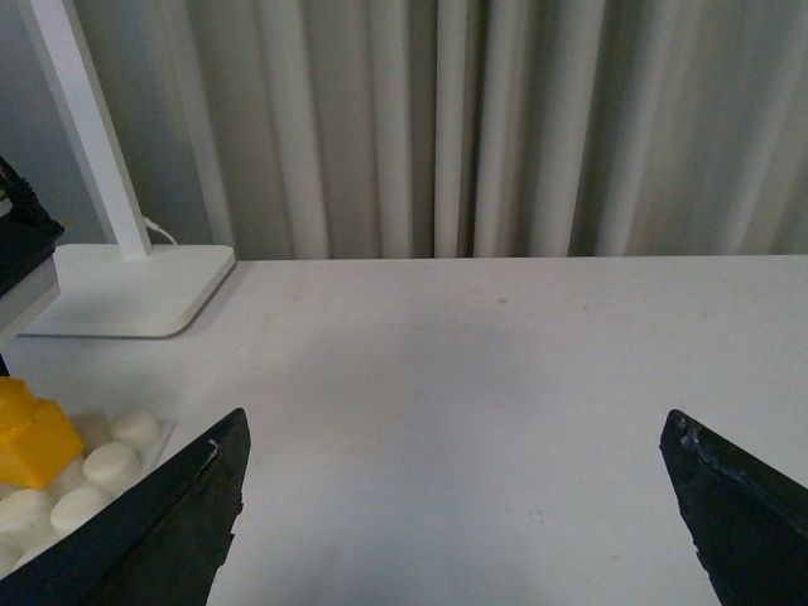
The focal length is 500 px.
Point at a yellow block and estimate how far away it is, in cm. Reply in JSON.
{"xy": [41, 441], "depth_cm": 27.3}
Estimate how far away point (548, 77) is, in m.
0.516
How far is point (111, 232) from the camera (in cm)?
59.5
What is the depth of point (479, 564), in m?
0.257
